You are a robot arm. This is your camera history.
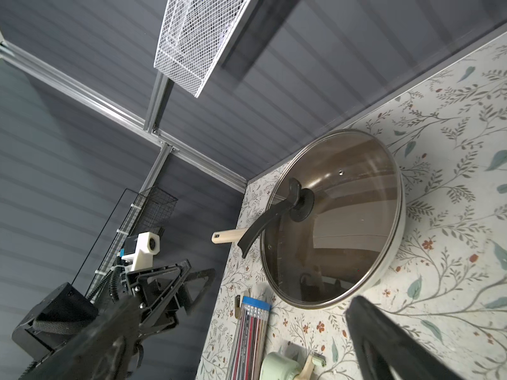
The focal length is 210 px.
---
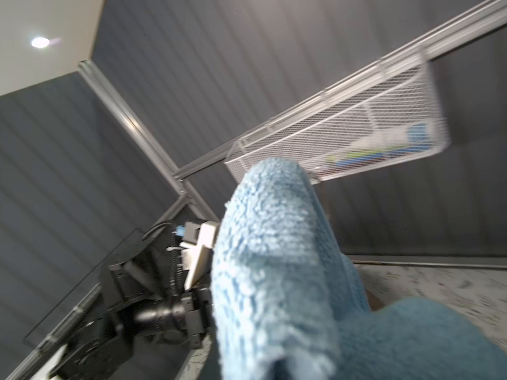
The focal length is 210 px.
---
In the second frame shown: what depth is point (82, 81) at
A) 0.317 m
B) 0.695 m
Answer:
B) 0.695 m
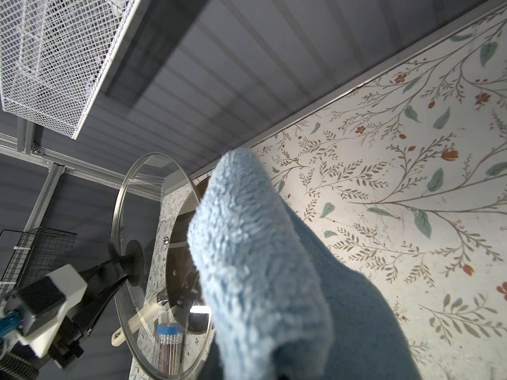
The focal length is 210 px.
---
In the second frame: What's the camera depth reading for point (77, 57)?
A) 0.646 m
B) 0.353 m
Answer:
A) 0.646 m
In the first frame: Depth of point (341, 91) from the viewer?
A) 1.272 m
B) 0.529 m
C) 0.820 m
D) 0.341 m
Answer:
B) 0.529 m
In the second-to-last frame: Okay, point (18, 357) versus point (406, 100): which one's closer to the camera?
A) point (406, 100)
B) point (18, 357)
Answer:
A) point (406, 100)
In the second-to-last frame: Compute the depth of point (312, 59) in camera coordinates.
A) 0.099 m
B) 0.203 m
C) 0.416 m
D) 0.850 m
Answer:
C) 0.416 m
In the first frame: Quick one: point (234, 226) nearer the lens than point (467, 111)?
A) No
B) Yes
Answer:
A) No
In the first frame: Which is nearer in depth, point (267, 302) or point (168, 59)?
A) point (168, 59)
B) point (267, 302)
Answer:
A) point (168, 59)
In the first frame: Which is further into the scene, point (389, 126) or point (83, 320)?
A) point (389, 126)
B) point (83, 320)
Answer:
A) point (389, 126)
